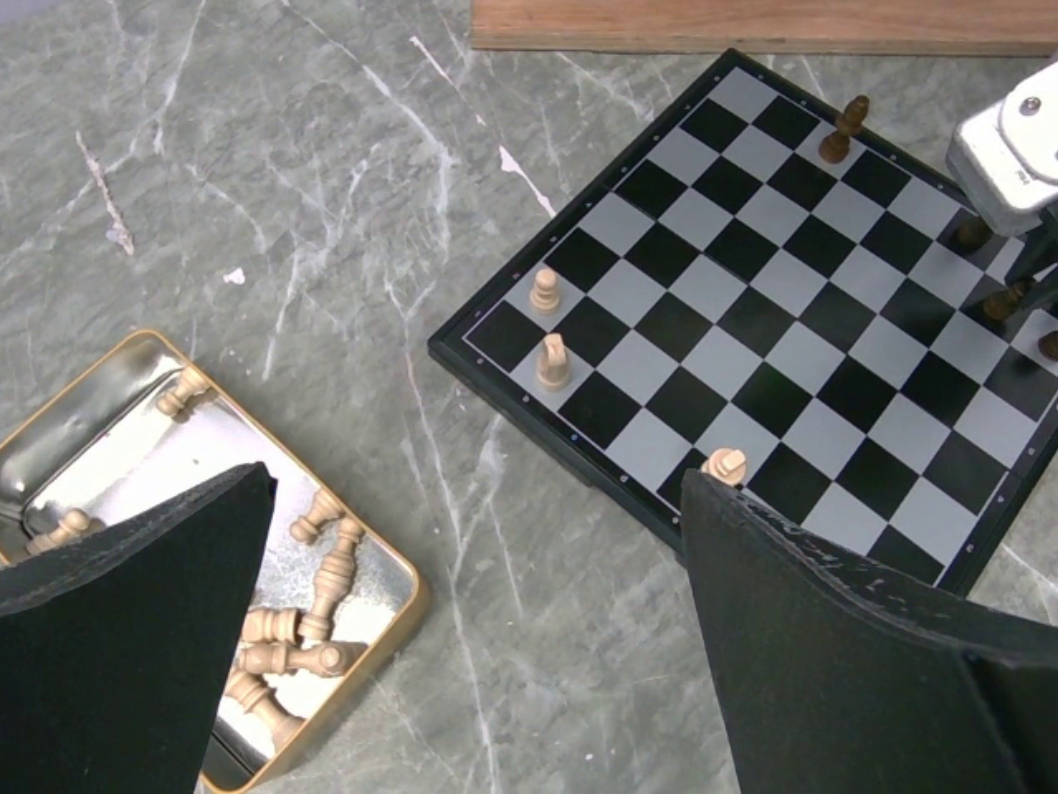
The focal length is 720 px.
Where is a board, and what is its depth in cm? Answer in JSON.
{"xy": [774, 326], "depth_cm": 38.2}
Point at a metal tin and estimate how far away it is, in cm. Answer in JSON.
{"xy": [98, 455], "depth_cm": 36.7}
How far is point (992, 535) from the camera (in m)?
0.342
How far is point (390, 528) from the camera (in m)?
0.360
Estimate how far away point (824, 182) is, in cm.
41.7
